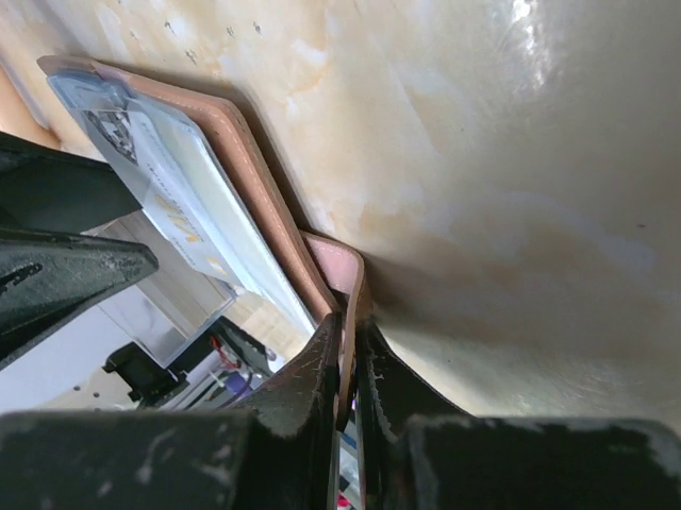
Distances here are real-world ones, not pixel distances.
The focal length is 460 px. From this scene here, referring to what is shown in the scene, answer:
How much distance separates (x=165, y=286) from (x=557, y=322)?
9.37 inches

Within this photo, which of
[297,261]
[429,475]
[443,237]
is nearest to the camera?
[429,475]

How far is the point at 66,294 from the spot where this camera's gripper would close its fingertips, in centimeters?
10.2

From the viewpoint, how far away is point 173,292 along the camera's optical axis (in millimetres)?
275

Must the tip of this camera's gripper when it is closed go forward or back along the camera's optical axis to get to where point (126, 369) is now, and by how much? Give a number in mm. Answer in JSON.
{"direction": "forward", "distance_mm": 425}

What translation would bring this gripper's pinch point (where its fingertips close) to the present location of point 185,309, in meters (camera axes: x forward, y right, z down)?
(0.134, -0.097, 0.012)

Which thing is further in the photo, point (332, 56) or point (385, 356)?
point (385, 356)

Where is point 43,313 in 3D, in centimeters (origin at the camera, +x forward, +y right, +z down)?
(16.9, -10.7, 2.1)

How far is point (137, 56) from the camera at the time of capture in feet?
0.439

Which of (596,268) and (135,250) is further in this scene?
(135,250)

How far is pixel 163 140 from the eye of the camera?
5.49 inches

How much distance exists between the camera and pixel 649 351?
6.5cm

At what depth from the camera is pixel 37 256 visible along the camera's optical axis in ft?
0.502

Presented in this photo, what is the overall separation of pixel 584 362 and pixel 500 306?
0.057 feet

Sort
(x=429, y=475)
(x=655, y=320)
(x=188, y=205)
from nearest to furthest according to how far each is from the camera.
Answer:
(x=429, y=475) < (x=655, y=320) < (x=188, y=205)

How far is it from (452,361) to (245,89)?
0.085 meters

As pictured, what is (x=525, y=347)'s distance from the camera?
90 millimetres

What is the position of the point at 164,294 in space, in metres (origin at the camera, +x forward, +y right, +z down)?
(0.273, -0.102, 0.023)

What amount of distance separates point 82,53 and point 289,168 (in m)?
0.115

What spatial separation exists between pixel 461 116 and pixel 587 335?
0.136 feet

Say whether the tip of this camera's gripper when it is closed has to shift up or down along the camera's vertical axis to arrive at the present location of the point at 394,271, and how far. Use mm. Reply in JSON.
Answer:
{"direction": "up", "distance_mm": 18}

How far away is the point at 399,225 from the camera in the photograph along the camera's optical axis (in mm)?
93

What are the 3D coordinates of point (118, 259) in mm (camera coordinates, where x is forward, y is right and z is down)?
(165, -78, 2)

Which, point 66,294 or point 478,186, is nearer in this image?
point 478,186

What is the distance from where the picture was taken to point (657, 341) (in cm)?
6.3

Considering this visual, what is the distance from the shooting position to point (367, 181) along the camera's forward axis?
0.294 feet

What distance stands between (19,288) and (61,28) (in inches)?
3.72
